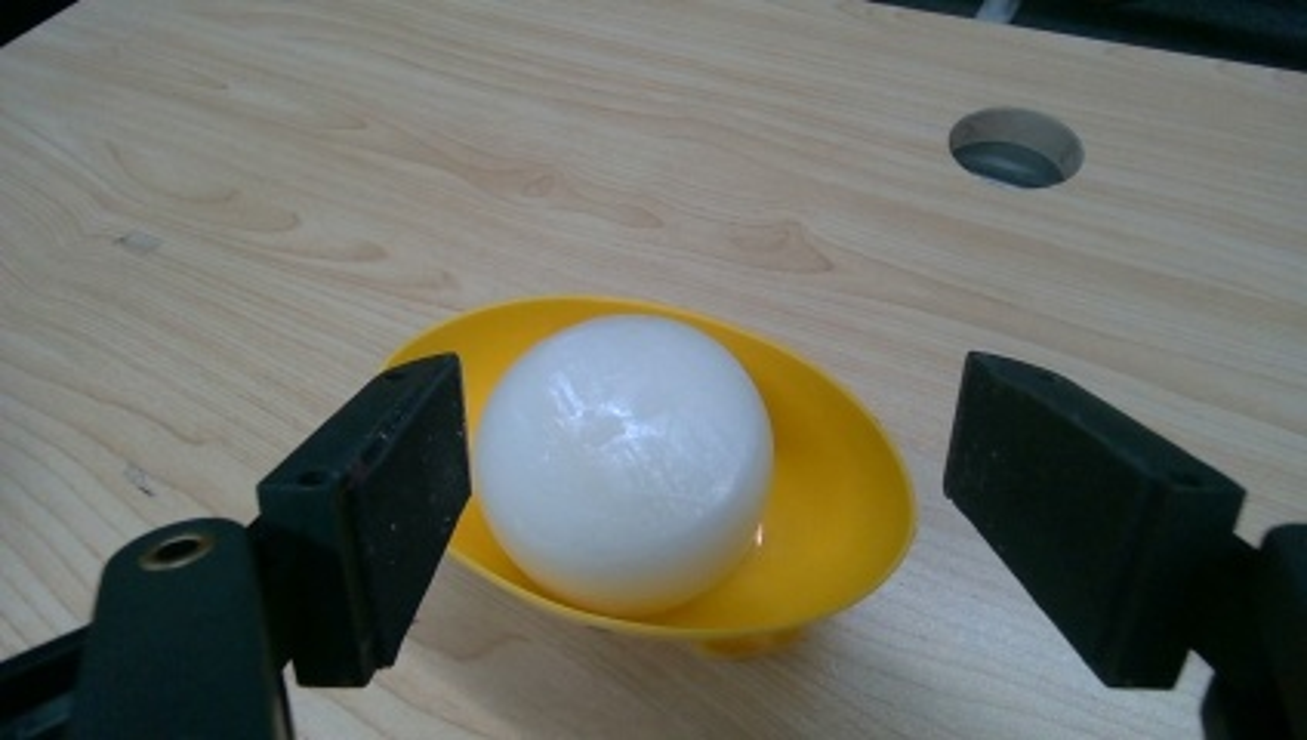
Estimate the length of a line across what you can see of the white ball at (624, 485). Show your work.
True size ≈ 6.6 cm
Edges: (624, 316), (624, 615)
Size in pixels = 615 - 316 = 299 px
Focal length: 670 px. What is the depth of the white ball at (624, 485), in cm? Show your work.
Distance = focal length × true size / size in pixels = 670 × 6.6 / 299 = 14.8 cm
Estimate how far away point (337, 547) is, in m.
0.07
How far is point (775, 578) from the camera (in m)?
0.15
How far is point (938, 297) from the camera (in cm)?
23.1
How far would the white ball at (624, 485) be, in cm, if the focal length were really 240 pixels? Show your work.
Distance = focal length × true size / size in pixels = 240 × 6.6 / 299 = 5.3 cm
